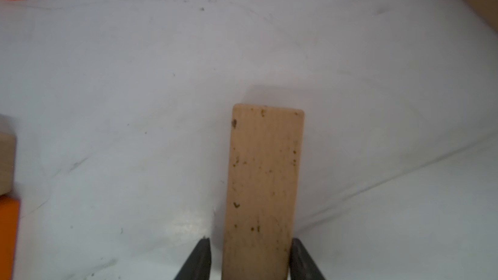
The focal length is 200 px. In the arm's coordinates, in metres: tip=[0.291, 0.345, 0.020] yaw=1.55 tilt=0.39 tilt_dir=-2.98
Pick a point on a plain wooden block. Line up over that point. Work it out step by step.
Plain wooden block: at (245, 268)
Spot straight below the gripper: (248, 252)
Gap right in the image ~ 0.000 m
Gap up in the image ~ 0.003 m
Image right, in the arm's axes = (cos(yaw), sin(yaw)) = (cos(1.55), sin(1.55)) = (0.021, 1.000)
Image up, in the arm's axes = (-sin(yaw), cos(yaw)) = (-1.000, 0.021)
Move = gap right * image right + gap up * image up = 0.000 * (0.021, 1.000) + 0.003 * (-1.000, 0.021) = (-0.003, 0.000) m
Target = tip + move = (0.291, 0.345) + (-0.003, 0.000) = (0.288, 0.345) m
Distance to move = sqrt((-0.003)**2 + 0.000**2) = 0.003 m
Lined up to begin with (within 0.02 m)? 0.003 < 0.02, so yes
